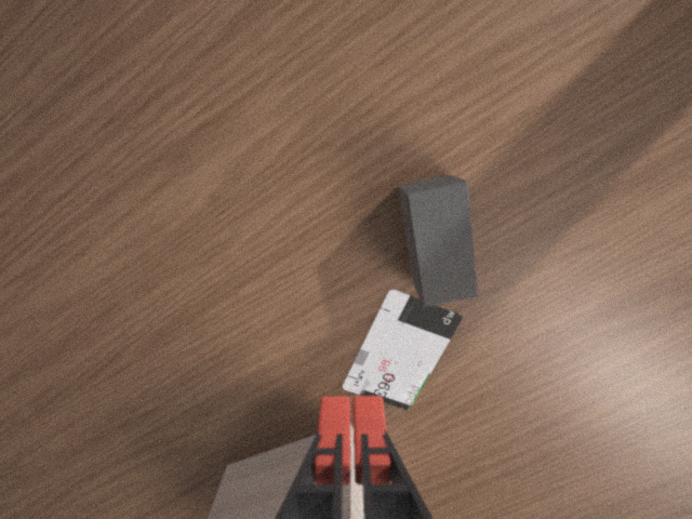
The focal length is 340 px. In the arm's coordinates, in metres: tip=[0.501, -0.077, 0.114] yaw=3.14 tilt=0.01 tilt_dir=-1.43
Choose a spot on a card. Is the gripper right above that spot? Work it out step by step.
Card: pixel (401, 349)
Going straight down, the gripper lands at: (349, 272)
Gap right in the picture ≈ 0.035 m
Gap up in the picture ≈ -0.058 m
Picture right, in the arm's axes = (cos(yaw), sin(yaw)) = (cos(3.14), sin(3.14)) = (-1.000, 0.002)
Picture up, in the arm's axes = (-sin(yaw), cos(yaw)) = (-0.002, -1.000)
Move = gap right · picture right + gap up · picture up = 0.035 · (-1.000, 0.002) + (-0.058) · (-0.002, -1.000) = (-0.035, 0.058) m
Target = tip + move = (0.501, -0.077) + (-0.035, 0.058) = (0.466, -0.019) m
Distance to move = √((-0.035)² + 0.058²) = 0.068 m
Lined up (within 0.02 m)? 0.068 ≥ 0.02, so no
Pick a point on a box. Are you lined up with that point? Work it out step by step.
Box: pixel (439, 239)
Going straight down, the gripper lands at: (349, 272)
Gap right in the picture ≈ 0.047 m
Gap up in the picture ≈ 0.030 m
Picture right, in the arm's axes = (cos(yaw), sin(yaw)) = (cos(3.14), sin(3.14)) = (-1.000, 0.002)
Picture up, in the arm's axes = (-sin(yaw), cos(yaw)) = (-0.002, -1.000)
Move = gap right · picture right + gap up · picture up = 0.047 · (-1.000, 0.002) + 0.030 · (-0.002, -1.000) = (-0.047, -0.030) m
Target = tip + move = (0.501, -0.077) + (-0.047, -0.030) = (0.454, -0.107) m
Distance to move = √((-0.047)² + (-0.030)²) = 0.056 m
Lined up (within 0.02 m)? 0.056 ≥ 0.02, so no
